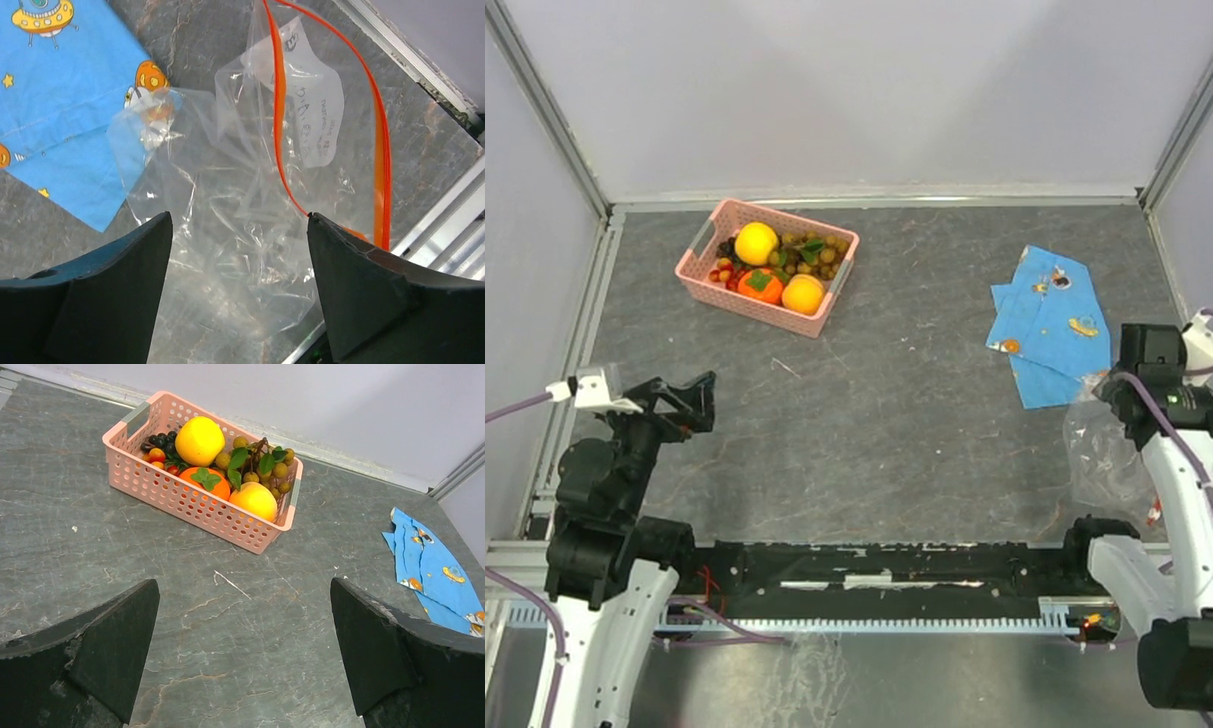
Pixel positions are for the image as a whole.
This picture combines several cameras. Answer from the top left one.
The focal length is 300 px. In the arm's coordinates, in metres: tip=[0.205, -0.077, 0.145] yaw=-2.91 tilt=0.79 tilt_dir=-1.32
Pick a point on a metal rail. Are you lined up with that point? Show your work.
Metal rail: pixel (447, 220)
Where the gripper would land if it went straight down: (241, 185)
Offset right in the picture: about 0.206 m
Offset up in the picture: about -0.033 m
Picture right, in the arm's axes = (cos(yaw), sin(yaw)) = (cos(-2.91), sin(-2.91)) = (-0.973, -0.230)
Picture up, in the arm's axes = (-sin(yaw), cos(yaw)) = (0.230, -0.973)
Move = offset right * picture right + offset up * picture up = 0.206 * (-0.973, -0.230) + (-0.033) * (0.230, -0.973) = (-0.208, -0.015) m
New position = tip + move = (0.205, -0.077) + (-0.208, -0.015) = (-0.003, -0.092) m
Length of the move = sqrt((-0.208)^2 + (-0.015)^2) = 0.209 m
Lined up (within 0.02 m)? 0.209 >= 0.02, so no
